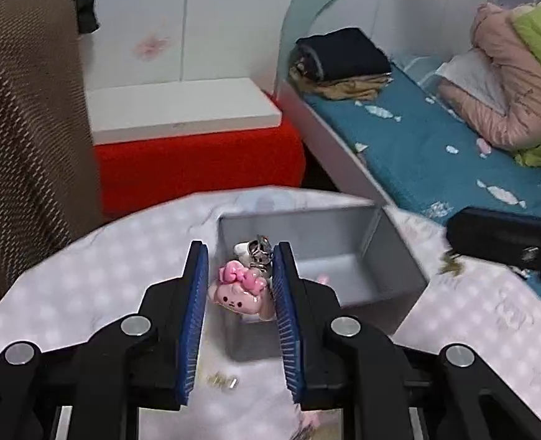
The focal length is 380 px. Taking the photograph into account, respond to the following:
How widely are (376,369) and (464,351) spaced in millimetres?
22

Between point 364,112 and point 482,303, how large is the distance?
0.964 meters

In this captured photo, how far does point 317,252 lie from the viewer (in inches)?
13.62

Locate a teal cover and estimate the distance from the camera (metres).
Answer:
(456, 155), 1.086 metres

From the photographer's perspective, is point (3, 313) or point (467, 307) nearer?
point (3, 313)

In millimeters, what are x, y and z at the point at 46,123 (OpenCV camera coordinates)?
(-415, -167, 605)

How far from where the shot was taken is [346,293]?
1.079ft

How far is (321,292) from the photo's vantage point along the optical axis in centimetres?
10.0

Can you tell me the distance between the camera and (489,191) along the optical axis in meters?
0.968

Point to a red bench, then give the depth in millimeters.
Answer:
(194, 155), 1124 millimeters

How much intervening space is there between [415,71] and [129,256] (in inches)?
59.67

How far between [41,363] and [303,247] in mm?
279

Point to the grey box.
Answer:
(388, 255)

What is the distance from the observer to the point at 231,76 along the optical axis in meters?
1.359

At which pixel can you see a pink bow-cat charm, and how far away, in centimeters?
[240, 295], 12.5 centimeters

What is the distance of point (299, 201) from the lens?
41.2 centimetres

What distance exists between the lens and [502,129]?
1107mm

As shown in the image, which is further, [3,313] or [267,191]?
[267,191]

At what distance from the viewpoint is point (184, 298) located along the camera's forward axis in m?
0.094

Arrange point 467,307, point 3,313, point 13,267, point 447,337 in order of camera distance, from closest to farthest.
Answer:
point 3,313, point 447,337, point 467,307, point 13,267

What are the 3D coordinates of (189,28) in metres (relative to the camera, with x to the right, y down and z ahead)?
(-0.275, -0.651, 1.169)
